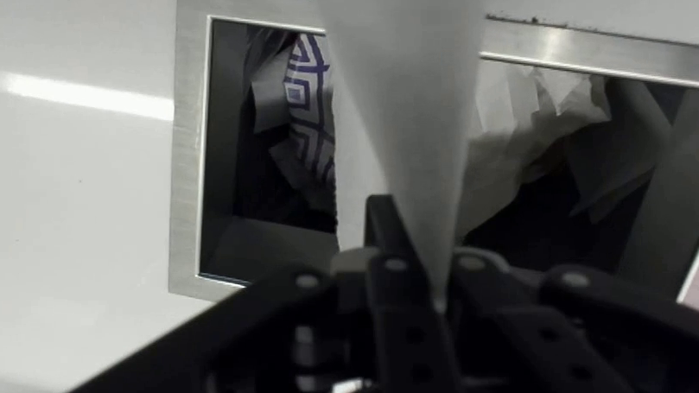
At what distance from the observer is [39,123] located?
13.25 inches

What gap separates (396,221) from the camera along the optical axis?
15.4 centimetres

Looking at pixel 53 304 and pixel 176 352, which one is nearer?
pixel 176 352

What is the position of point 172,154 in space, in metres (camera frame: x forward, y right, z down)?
(0.335, -0.096, -0.023)

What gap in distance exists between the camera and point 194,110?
0.323m

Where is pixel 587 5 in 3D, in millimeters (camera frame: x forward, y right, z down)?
(285, 102, -83)

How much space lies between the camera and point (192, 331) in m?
0.104

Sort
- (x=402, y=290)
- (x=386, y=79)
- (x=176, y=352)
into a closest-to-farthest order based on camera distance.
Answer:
(x=176, y=352) → (x=402, y=290) → (x=386, y=79)

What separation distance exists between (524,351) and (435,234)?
50 millimetres

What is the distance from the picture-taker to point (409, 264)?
13.3cm

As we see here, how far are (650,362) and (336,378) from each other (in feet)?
0.183

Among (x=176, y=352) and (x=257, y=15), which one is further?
(x=257, y=15)

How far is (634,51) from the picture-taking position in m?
0.288

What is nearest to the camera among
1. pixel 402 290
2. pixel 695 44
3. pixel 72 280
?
pixel 402 290

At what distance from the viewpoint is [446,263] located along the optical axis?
0.442ft

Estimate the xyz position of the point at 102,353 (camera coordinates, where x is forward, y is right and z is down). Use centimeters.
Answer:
(40.7, -16.3, 10.4)

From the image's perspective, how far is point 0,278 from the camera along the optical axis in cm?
38.9

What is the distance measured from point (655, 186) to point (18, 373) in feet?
1.357

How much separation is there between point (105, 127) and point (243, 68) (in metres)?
0.084

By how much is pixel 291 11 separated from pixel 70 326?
0.253m

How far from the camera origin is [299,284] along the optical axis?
119 mm

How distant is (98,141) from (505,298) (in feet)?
0.915
